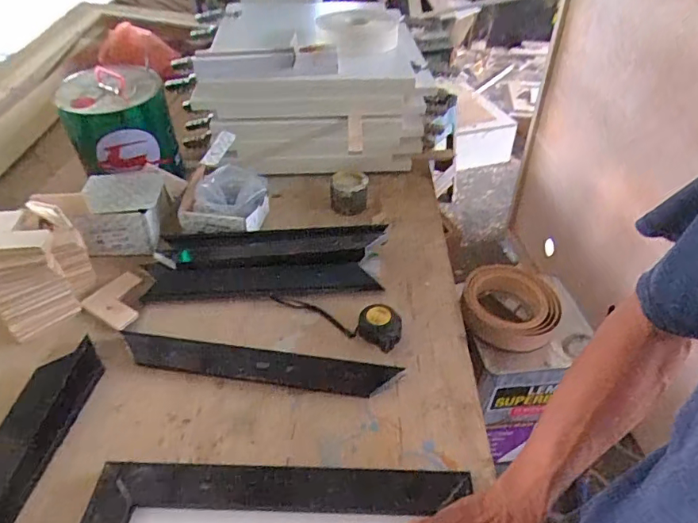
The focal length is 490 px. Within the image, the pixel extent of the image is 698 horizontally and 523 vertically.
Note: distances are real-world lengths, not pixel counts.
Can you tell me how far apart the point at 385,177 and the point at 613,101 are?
671 mm

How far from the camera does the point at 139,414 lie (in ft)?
2.066

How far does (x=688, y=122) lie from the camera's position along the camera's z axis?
3.760ft

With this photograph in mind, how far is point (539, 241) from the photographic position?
66.92 inches

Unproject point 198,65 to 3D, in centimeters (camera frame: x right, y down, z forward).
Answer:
(-29.4, -38.4, 96.4)

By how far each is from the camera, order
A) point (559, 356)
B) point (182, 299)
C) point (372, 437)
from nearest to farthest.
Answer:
1. point (372, 437)
2. point (182, 299)
3. point (559, 356)

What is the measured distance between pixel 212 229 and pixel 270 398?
1.100ft

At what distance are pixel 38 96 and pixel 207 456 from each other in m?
0.694

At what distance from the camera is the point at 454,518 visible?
488mm

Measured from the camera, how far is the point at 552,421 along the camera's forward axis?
49.0 centimetres

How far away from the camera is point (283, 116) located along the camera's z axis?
986 mm

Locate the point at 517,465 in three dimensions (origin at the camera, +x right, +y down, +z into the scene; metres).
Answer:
(0.170, 0.206, 0.499)

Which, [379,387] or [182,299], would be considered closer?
[379,387]

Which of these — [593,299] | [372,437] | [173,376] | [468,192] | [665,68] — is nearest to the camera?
[372,437]

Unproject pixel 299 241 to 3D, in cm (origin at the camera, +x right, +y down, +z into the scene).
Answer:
(-8.0, -3.3, 80.1)

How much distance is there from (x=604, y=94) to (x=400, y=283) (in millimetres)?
880

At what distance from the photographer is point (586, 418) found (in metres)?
0.465

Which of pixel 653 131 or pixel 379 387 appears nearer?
pixel 379 387

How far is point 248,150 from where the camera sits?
3.336 feet

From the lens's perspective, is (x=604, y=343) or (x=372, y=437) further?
(x=372, y=437)

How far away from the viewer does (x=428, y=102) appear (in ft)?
3.272

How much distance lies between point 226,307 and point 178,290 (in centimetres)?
8.8

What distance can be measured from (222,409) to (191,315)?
17.7cm
